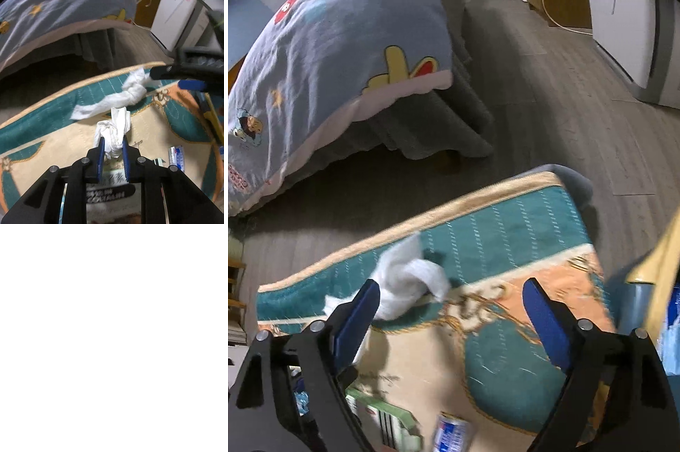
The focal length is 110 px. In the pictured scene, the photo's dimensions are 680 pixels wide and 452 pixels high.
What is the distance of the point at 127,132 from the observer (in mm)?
151

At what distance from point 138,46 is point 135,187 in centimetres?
80.8

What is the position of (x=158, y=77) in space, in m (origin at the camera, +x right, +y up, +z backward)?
(0.056, 0.042, -0.116)

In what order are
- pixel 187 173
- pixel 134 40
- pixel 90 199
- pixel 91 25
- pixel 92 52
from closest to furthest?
1. pixel 90 199
2. pixel 187 173
3. pixel 91 25
4. pixel 92 52
5. pixel 134 40

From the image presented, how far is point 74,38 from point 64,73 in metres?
0.256

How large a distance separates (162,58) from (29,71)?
89.6 cm

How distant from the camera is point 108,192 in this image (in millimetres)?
98

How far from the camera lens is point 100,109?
0.470 feet

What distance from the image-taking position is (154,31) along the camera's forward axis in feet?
2.297

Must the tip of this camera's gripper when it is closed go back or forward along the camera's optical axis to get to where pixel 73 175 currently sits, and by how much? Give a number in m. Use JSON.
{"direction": "back", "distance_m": 0.074}

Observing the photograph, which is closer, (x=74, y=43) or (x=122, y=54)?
(x=74, y=43)

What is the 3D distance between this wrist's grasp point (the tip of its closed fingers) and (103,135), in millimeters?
15

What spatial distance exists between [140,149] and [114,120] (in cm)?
5.7

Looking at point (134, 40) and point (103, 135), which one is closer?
point (103, 135)

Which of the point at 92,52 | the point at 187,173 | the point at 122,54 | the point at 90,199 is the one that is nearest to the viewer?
the point at 90,199

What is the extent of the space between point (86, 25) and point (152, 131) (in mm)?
275

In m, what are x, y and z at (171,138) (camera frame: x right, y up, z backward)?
(0.098, -0.043, -0.151)

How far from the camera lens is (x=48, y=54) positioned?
297mm

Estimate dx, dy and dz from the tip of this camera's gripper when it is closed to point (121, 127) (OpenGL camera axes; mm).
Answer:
(11, 18, -4)

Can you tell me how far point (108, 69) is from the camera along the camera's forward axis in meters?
0.483

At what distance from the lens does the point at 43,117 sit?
138mm

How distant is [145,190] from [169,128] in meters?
0.139

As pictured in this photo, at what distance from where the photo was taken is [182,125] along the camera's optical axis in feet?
0.533

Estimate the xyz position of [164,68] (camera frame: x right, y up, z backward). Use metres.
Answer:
(0.059, 0.049, -0.101)

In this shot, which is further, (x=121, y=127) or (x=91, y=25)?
(x=91, y=25)

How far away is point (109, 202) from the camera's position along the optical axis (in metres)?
0.092

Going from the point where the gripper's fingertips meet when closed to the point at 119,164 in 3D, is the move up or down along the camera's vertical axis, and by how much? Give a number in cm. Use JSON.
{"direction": "down", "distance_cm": 3.1}
